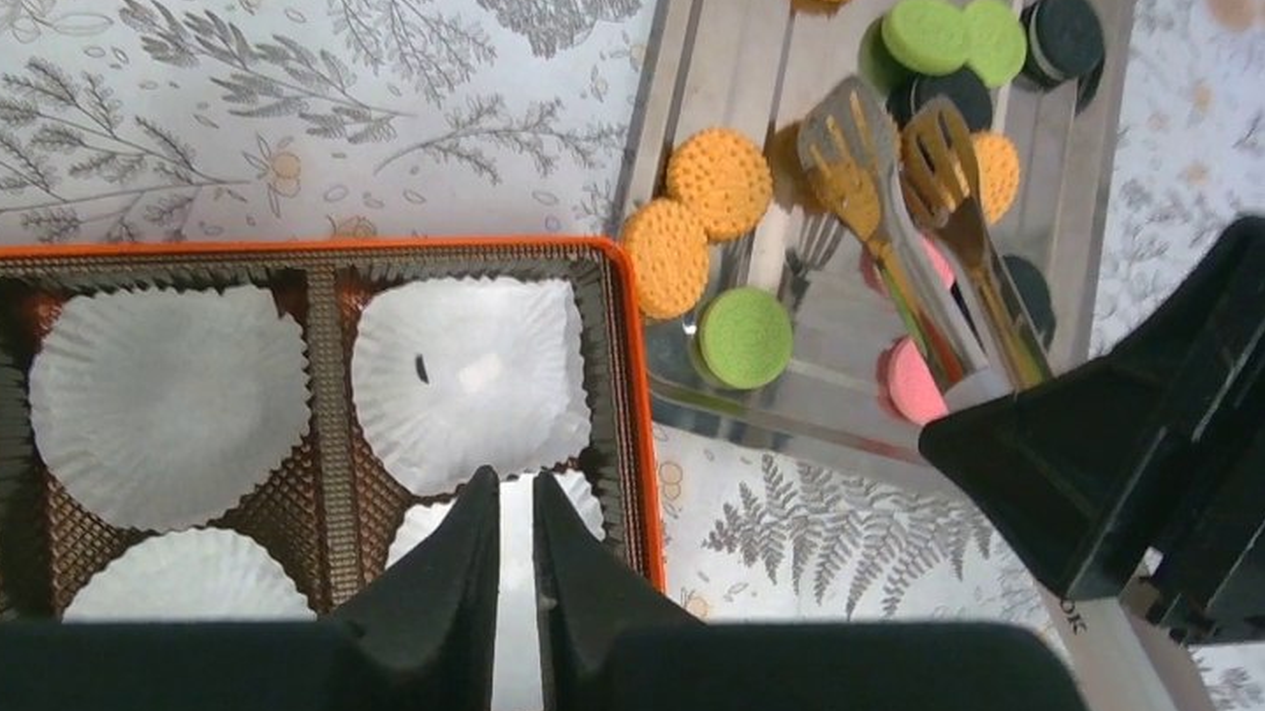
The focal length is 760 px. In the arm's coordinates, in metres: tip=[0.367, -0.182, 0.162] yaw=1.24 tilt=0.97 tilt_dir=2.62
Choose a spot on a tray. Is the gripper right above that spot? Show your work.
Tray: pixel (757, 51)
Where the gripper would land: (420, 466)
Offset right in the image ≈ 0.157 m
Offset up in the image ≈ 0.193 m
Image right, in the arm's axes = (cos(yaw), sin(yaw)) = (cos(1.24), sin(1.24)) = (0.325, 0.946)
Image up, in the arm's axes = (-sin(yaw), cos(yaw)) = (-0.946, 0.325)
Move = offset right × image right + offset up × image up = 0.157 × (0.325, 0.946) + 0.193 × (-0.946, 0.325) = (-0.132, 0.211) m
New position = tip + move = (0.367, -0.182) + (-0.132, 0.211) = (0.235, 0.029) m
Distance to move = √((-0.132)² + 0.211²) = 0.249 m
Lined up (within 0.02 m)? 0.249 ≥ 0.02, so no
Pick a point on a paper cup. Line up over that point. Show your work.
Paper cup: pixel (171, 368)
Where the gripper would land: (420, 466)
Offset right in the image ≈ -0.091 m
Offset up in the image ≈ 0.036 m
Image right, in the arm's axes = (cos(yaw), sin(yaw)) = (cos(1.24), sin(1.24)) = (0.325, 0.946)
Image up, in the arm's axes = (-sin(yaw), cos(yaw)) = (-0.946, 0.325)
Move = offset right × image right + offset up × image up = -0.091 × (0.325, 0.946) + 0.036 × (-0.946, 0.325) = (-0.064, -0.074) m
New position = tip + move = (0.367, -0.182) + (-0.064, -0.074) = (0.303, -0.256) m
Distance to move = √((-0.064)² + (-0.074)²) = 0.098 m
Lined up before moving (within 0.02 m)? 0.098 ≥ 0.02, so no
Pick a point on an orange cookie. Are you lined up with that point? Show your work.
Orange cookie: pixel (720, 183)
Where the gripper would land: (420, 466)
Offset right in the image ≈ 0.129 m
Offset up in the image ≈ 0.124 m
Image right, in the arm's axes = (cos(yaw), sin(yaw)) = (cos(1.24), sin(1.24)) = (0.325, 0.946)
Image up, in the arm's axes = (-sin(yaw), cos(yaw)) = (-0.946, 0.325)
Move = offset right × image right + offset up × image up = 0.129 × (0.325, 0.946) + 0.124 × (-0.946, 0.325) = (-0.075, 0.162) m
New position = tip + move = (0.367, -0.182) + (-0.075, 0.162) = (0.292, -0.020) m
Distance to move = √((-0.075)² + 0.162²) = 0.179 m
Lined up (within 0.02 m)? 0.179 ≥ 0.02, so no
